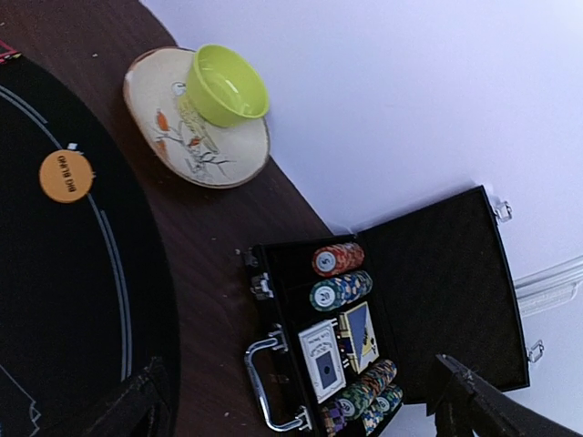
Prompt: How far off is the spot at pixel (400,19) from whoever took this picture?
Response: 28.5 centimeters.

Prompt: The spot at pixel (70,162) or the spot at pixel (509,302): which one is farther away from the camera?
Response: The spot at pixel (509,302).

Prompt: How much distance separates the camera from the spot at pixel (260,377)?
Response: 29.1 centimeters.

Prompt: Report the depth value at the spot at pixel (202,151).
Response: 33.2 centimeters.

